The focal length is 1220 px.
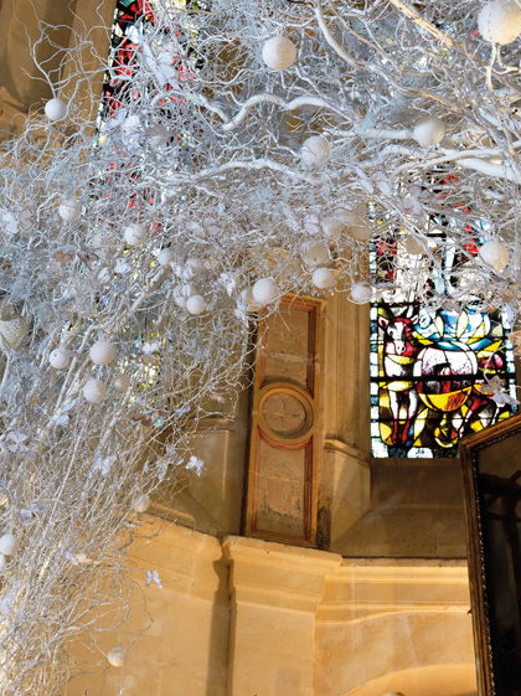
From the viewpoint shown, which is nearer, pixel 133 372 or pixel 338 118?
pixel 338 118

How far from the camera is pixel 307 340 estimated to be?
840 centimetres

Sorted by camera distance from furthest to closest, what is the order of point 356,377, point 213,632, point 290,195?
point 356,377 > point 213,632 > point 290,195

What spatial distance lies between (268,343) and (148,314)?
3.01 m

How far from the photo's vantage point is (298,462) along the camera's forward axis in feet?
26.2

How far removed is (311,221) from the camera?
11.9 ft

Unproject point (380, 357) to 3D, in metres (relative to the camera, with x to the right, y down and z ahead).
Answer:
(0.86, 0.07, 8.86)

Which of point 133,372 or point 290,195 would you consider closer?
point 290,195

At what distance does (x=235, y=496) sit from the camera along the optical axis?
25.4ft

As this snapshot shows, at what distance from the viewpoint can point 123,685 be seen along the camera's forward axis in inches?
267

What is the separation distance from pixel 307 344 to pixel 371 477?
3.27 feet

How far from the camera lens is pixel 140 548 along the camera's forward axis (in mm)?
7032

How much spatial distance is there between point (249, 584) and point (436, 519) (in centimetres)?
135

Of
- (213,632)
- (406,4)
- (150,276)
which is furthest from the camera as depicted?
(213,632)

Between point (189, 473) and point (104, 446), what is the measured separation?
272 centimetres

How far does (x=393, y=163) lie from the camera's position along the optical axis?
3202 mm

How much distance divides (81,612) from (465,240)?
8.23 ft

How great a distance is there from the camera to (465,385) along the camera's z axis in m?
8.59

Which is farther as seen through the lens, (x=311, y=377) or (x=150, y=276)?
(x=311, y=377)

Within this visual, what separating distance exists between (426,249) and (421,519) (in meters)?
4.82

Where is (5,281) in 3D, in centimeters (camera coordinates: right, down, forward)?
(-107, -28, 505)

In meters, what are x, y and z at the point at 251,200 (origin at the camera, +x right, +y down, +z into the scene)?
(-0.03, -0.47, 3.81)

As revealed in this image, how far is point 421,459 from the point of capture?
8.32 meters
